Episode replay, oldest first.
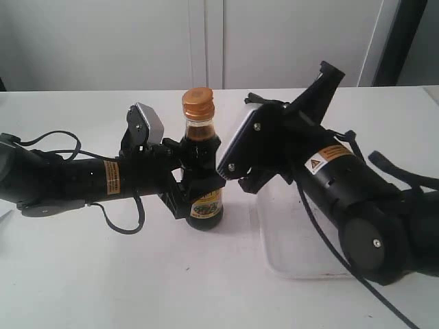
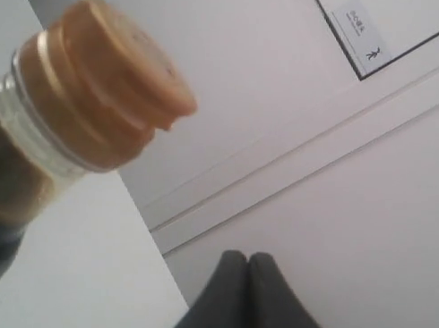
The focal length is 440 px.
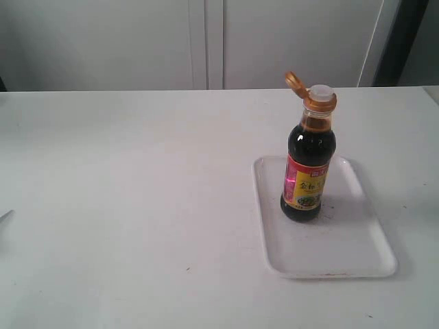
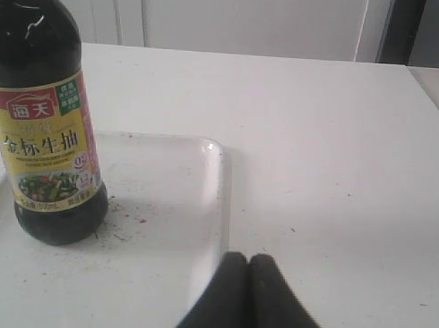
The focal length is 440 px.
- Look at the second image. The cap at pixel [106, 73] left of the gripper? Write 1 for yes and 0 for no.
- 1
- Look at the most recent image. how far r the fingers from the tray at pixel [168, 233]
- 24.8 cm
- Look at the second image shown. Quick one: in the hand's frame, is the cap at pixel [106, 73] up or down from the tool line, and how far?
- 5.6 cm up
